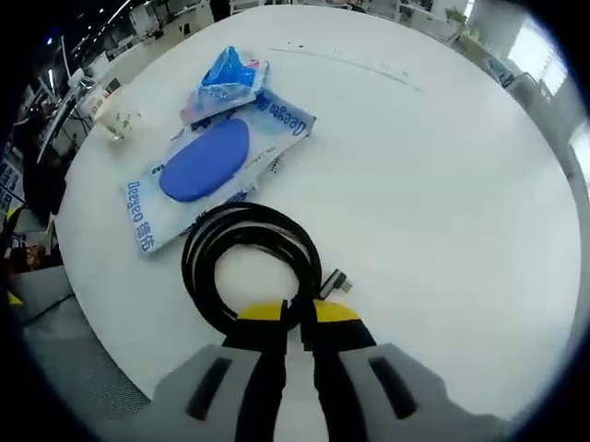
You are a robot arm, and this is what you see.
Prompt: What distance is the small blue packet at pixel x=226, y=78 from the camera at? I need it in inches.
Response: around 7.1 inches

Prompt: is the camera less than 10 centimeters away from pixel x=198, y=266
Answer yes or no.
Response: no

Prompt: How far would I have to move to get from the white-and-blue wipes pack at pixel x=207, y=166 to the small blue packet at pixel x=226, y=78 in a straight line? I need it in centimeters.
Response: around 12.2 centimeters

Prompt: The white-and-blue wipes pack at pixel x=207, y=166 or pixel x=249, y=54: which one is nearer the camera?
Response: the white-and-blue wipes pack at pixel x=207, y=166

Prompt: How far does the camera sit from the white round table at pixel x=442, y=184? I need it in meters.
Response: around 0.165 meters

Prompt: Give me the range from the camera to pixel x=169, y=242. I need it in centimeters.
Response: around 15.6 centimeters

